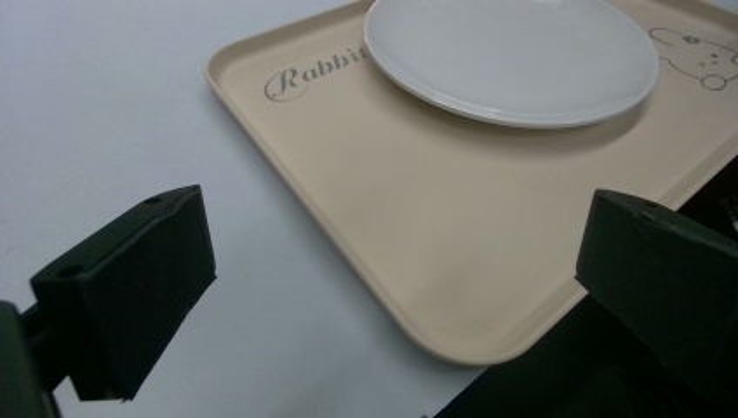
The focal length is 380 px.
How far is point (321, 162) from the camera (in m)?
0.215
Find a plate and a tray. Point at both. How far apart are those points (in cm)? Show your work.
Plate: at (509, 53), depth ~ 28.3 cm
Tray: at (348, 194), depth ~ 20.1 cm
Gap in the image plane ~ 16.0 cm
Depth gap = 28.3 - 20.1 = 8.2 cm
Total distance = sqrt(gap in the image plane**2 + depth gap**2) = sqrt(16.0**2 + 8.2**2) = 18.0 cm
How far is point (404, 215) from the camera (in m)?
0.193
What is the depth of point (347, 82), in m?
0.259
